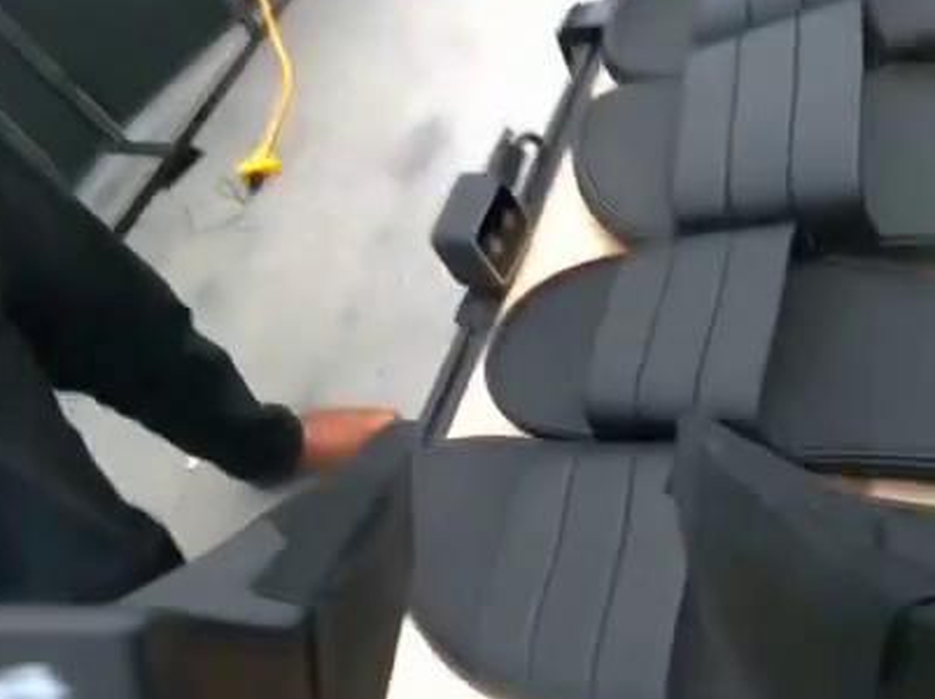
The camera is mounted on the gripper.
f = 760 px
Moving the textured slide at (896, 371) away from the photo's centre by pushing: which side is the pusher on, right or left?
left
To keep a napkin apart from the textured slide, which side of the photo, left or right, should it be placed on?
left
